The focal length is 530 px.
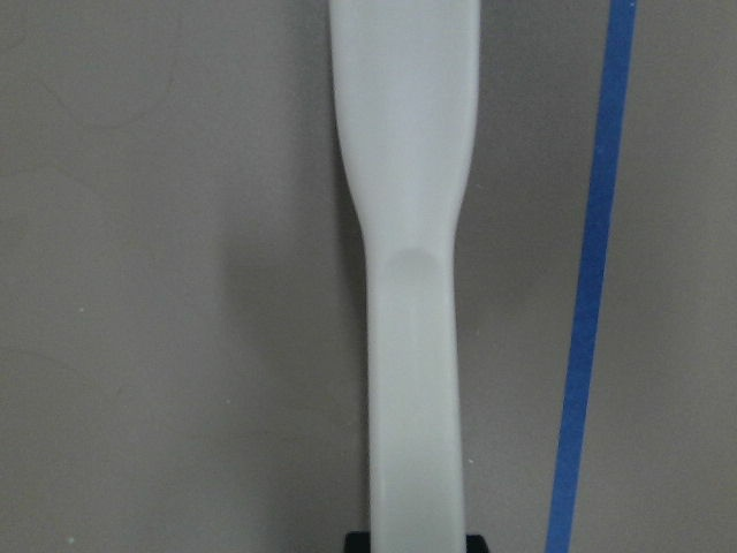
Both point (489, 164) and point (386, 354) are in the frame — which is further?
point (489, 164)

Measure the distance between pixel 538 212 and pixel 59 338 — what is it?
202mm

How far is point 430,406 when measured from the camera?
4.96 inches

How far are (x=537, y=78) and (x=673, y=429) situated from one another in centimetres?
15.4

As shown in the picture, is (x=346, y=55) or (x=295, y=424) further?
(x=295, y=424)

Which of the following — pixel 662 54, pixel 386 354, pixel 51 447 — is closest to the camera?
pixel 386 354

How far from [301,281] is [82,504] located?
137 mm

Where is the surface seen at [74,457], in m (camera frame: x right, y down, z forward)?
(-0.126, 0.078, 0.227)

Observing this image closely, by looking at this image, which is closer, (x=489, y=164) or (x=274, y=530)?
(x=489, y=164)

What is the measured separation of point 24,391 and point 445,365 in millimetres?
191

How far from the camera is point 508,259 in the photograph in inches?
8.40

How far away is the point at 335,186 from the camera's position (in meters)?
0.211

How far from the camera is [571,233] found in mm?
212

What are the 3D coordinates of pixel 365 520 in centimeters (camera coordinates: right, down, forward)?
(-0.2, 10.5, 22.8)

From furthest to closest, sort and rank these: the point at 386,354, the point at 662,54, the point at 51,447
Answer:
the point at 51,447, the point at 662,54, the point at 386,354

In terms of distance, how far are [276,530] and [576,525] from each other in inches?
5.04

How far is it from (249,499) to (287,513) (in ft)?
0.057

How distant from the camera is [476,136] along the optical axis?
20.8 cm

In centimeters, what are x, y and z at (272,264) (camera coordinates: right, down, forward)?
(-3.9, -0.4, 21.5)

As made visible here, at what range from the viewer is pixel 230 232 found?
21.4 cm

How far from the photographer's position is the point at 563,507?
8.89 inches

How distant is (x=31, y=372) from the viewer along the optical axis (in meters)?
0.222

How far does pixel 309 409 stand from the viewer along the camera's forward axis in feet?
0.729
